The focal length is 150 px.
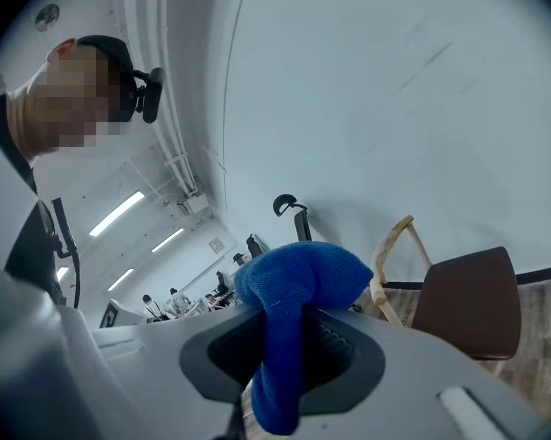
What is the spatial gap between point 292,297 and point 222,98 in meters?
1.712

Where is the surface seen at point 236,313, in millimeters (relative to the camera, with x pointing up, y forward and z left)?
(-56, 81, 24)

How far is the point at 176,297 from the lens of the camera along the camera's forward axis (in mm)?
3545

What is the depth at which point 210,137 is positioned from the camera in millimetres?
1868

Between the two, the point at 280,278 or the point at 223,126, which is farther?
the point at 223,126

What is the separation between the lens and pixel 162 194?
3164 mm

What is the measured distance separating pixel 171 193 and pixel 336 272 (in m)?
4.192

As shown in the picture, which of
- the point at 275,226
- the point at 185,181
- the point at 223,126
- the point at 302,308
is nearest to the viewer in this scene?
the point at 302,308

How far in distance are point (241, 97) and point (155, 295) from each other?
5992 millimetres

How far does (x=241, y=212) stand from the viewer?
9.076 feet

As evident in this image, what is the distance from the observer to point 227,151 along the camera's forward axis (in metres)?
1.761

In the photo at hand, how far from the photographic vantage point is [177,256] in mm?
4724

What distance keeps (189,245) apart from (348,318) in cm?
584.1

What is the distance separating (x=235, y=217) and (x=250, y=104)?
8.406 feet

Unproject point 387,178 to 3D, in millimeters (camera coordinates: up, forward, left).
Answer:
(213, 622, -544)

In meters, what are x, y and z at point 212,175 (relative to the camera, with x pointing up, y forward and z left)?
(0.851, 2.754, 1.200)

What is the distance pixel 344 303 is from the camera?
0.093 meters

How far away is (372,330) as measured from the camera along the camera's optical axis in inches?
2.26

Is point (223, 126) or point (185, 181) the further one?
point (185, 181)

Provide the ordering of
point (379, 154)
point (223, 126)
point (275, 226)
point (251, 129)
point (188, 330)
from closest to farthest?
point (188, 330) → point (379, 154) → point (251, 129) → point (223, 126) → point (275, 226)

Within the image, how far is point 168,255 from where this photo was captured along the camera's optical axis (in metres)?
4.632

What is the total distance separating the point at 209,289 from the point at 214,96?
5397 mm

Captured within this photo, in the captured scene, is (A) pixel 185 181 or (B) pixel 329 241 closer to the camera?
(B) pixel 329 241
